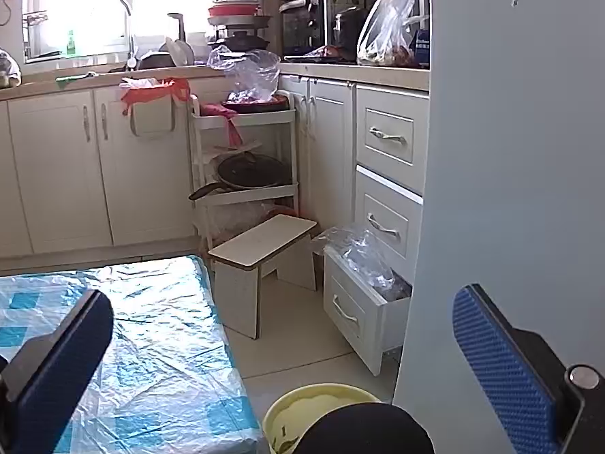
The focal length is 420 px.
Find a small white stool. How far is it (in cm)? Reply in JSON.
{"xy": [277, 243], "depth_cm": 127.9}
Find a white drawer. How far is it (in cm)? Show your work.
Position in the image: (391, 120)
Endpoints: (389, 179), (393, 91)
Size in the image = √((393 - 389)² + (179 - 91)²) = 88 px
Actual size ≈ 20.6 cm
Distance from the camera = focal length · actual size / size in the image = 420 · 20.6 / 88 = 98.3 cm
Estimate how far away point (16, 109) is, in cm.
140.4
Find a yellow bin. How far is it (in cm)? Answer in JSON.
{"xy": [296, 410], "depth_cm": 68.1}
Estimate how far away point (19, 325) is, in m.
0.573
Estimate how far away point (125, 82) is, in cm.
144.5
